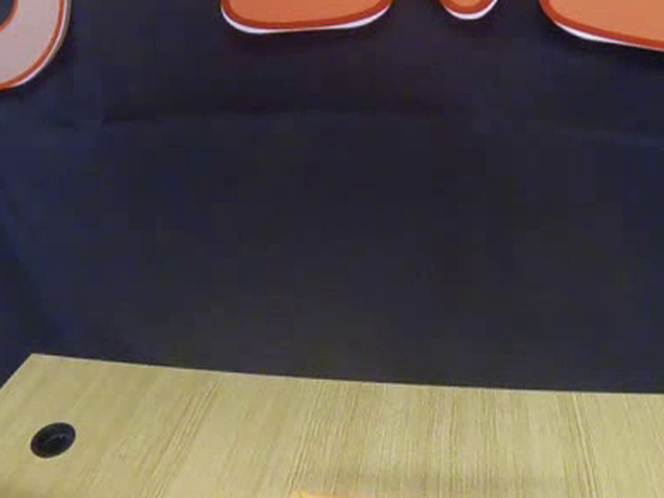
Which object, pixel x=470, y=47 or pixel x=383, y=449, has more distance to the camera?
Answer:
pixel x=383, y=449
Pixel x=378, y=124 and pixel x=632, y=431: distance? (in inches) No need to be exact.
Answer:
15in
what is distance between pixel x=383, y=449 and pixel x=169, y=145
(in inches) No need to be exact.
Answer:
14in
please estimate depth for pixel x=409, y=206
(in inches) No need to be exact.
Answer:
17in
